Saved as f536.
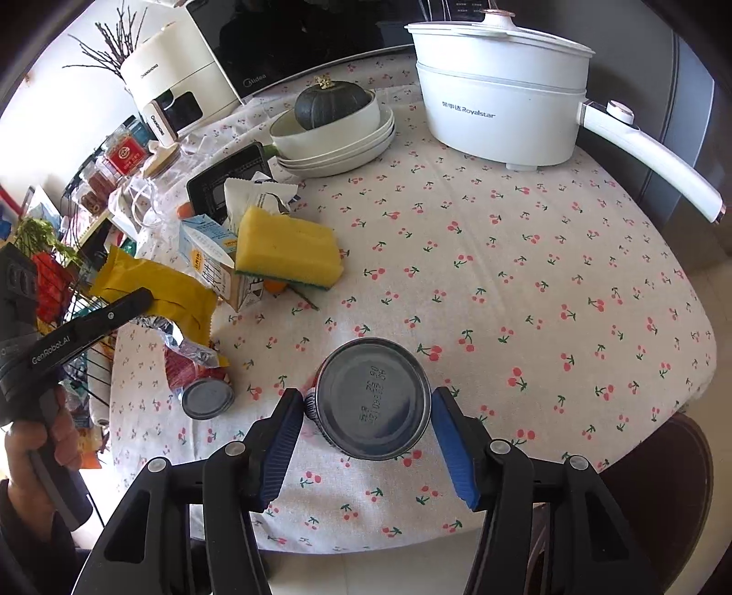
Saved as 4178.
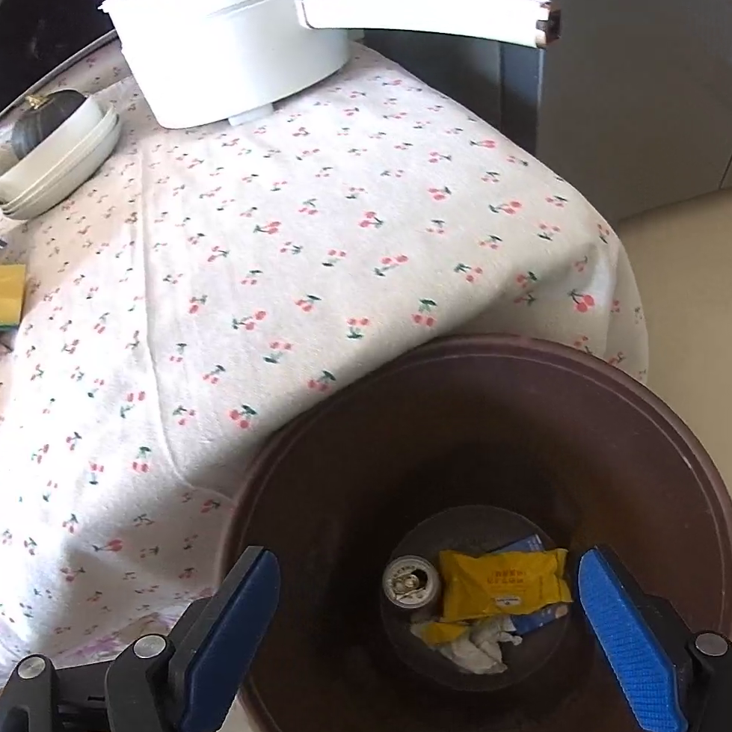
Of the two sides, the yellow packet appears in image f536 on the left.
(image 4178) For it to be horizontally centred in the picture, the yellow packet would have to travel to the left.
